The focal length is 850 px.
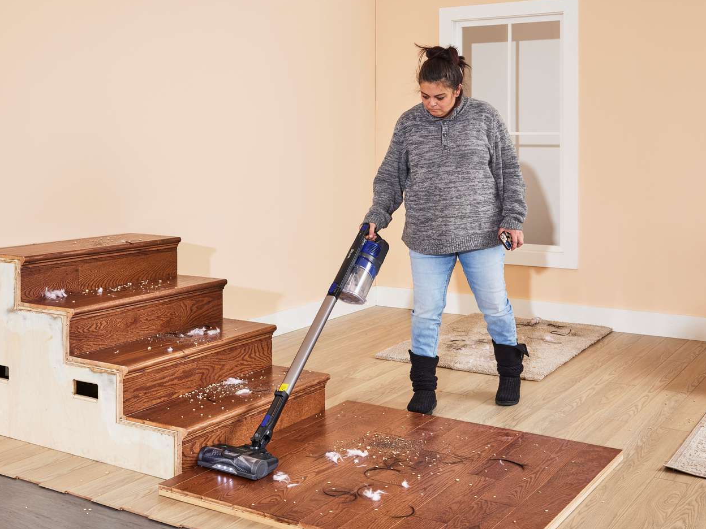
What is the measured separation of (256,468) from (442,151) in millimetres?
1268

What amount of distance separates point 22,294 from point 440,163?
147 centimetres

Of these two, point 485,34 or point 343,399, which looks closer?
point 343,399

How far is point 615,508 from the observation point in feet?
7.37

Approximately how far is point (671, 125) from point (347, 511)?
9.69ft

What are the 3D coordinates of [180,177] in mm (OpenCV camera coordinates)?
(-770, -391, 3792)

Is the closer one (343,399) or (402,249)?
(343,399)

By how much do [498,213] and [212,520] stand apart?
1.48m

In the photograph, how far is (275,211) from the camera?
4361 mm

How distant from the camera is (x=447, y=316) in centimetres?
488

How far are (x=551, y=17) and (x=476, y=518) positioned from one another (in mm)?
3203

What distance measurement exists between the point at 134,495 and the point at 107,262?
0.99 meters

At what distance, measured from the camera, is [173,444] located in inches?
96.0

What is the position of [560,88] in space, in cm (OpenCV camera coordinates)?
(111, -94, 452)

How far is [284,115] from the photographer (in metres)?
4.39

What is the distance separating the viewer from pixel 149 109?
142 inches

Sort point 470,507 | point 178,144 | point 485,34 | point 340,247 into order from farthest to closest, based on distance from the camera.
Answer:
point 485,34, point 340,247, point 178,144, point 470,507

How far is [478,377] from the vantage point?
11.6ft

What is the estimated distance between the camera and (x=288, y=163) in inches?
175

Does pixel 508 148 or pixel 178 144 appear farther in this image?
pixel 178 144

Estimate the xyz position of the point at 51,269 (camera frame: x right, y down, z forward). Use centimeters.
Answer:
(-101, 2, 285)

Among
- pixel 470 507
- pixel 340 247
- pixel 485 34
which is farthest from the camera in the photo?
pixel 485 34

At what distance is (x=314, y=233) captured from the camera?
15.3 feet
